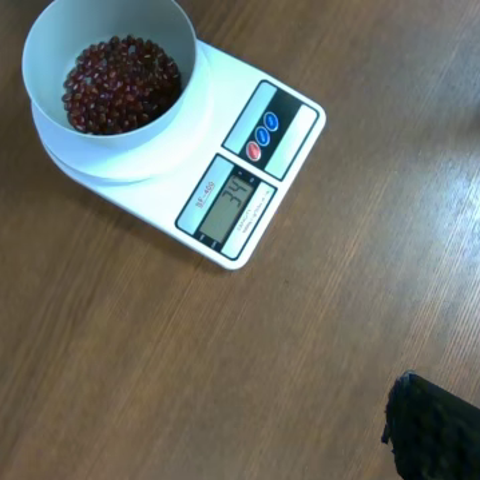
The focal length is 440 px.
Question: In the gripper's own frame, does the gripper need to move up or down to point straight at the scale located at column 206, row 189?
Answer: down

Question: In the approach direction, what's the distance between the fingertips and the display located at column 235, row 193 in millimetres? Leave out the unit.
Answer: 250

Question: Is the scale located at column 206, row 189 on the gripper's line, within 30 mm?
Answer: Nope

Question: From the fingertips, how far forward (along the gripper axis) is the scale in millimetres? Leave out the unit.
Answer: 251

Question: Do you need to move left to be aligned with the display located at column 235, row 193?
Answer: Nope

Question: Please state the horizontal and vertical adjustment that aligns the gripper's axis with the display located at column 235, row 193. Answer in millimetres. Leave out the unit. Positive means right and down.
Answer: 34, 44

